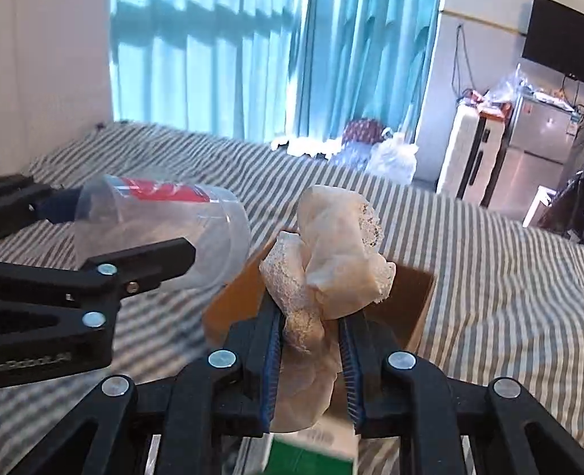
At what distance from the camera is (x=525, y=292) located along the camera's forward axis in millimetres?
528

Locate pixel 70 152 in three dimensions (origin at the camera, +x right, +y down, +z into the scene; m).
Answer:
(-0.612, -0.216, 0.805)

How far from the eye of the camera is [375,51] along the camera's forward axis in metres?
2.13

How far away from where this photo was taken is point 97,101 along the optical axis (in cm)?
90.6

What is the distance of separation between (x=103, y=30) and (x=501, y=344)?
48.18 inches

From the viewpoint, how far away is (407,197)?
0.72 meters

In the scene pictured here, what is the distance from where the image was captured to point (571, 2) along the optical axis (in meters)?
1.24

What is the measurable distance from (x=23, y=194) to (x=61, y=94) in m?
0.88

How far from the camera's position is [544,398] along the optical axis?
329mm

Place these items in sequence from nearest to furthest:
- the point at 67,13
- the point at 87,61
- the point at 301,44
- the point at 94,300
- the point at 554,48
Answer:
the point at 94,300, the point at 67,13, the point at 87,61, the point at 554,48, the point at 301,44

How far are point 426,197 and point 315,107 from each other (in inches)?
77.33

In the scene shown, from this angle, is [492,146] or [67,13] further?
[492,146]

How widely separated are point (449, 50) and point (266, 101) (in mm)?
1223

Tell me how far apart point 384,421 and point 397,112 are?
98.89 inches

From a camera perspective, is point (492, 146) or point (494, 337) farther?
point (492, 146)

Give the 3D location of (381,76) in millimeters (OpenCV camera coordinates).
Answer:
(624, -1122, 2219)

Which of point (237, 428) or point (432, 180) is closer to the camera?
point (237, 428)

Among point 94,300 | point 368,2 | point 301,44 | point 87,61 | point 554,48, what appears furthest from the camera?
point 301,44

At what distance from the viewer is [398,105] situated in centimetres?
226.5

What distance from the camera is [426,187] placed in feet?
7.28

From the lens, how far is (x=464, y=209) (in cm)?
69.6

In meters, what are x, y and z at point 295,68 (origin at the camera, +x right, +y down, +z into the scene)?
(0.017, -1.186, 2.274)

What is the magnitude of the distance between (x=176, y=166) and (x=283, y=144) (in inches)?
66.11
